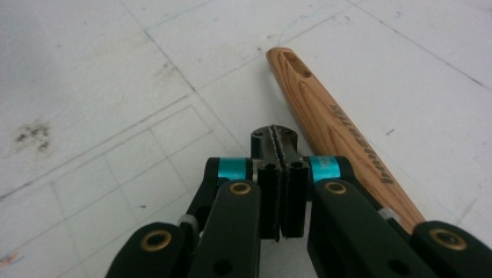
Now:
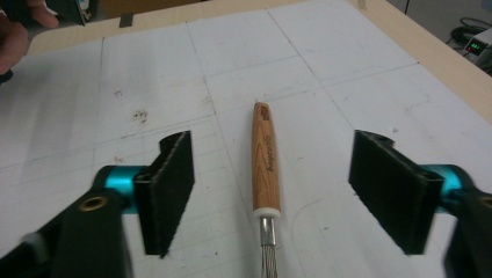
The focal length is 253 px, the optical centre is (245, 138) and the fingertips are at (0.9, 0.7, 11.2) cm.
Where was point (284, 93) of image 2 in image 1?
[301, 26]
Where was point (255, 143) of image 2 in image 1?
[319, 127]
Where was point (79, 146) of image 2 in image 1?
out of view
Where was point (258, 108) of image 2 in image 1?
[280, 58]
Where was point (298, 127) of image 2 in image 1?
[356, 78]
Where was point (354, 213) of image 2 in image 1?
out of view
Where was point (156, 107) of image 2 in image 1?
[64, 108]
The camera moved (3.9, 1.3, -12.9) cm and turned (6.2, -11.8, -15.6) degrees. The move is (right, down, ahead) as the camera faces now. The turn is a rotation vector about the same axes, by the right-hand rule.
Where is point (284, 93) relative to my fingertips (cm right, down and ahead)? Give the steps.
Match in image 1: (301, 26)
Lens distortion: small
With the camera's turn undone = (301, 26) rotated by (-6.2, 11.8, 15.6) degrees = (382, 76)
Disparity in x = 382 − 284 = 98 px
Pixels from centre = 382 − 245 = 137 px
Depth = (focal length × move right − pixels from centre × move ahead) ÷ disparity = (253 × 3.9 − 137 × (-12.9)) ÷ 98 = (986.7 − (-1767.3)) ÷ 98 = 2754 ÷ 98 = 28.1 cm
Right of the camera = (x − centre x) × depth ÷ focal length = (284 − 245) × 28.1 ÷ 253 = 4.3 cm
Down from the camera = (y − centre y) × depth ÷ focal length = (93 − 138) × 28.1 ÷ 253 = -5.0 cm
From the fingertips = (right, down, depth) − fingertips = (4.3, -5.0, 28.1) − (0.9, 0.7, 11.2) = (3.4, -5.7, 16.9) cm
Would the fingertips close on that exact spot? no
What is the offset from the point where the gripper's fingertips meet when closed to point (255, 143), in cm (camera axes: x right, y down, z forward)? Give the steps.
Match in image 1: (319, 127)
Lens distortion: small
With the camera's turn undone = (319, 127) rotated by (-6.2, 11.8, 15.6) degrees = (376, 184)
Disparity in x = 376 − 255 = 121 px
Pixels from centre = 376 − 245 = 131 px
Depth = (focal length × move right − pixels from centre × move ahead) ÷ disparity = (253 × 3.9 − 131 × (-12.9)) ÷ 121 = (986.7 − (-1689.9)) ÷ 121 = 2676.6 ÷ 121 = 22.1 cm
Right of the camera = (x − centre x) × depth ÷ focal length = (255 − 245) × 22.1 ÷ 253 = 0.9 cm
Down from the camera = (y − centre y) × depth ÷ focal length = (143 − 138) × 22.1 ÷ 253 = 0.4 cm
From the fingertips = (right, down, depth) − fingertips = (0.9, 0.4, 22.1) − (0.9, 0.7, 11.2) = (0.0, -0.3, 10.9) cm
Would the fingertips close on that exact spot? no
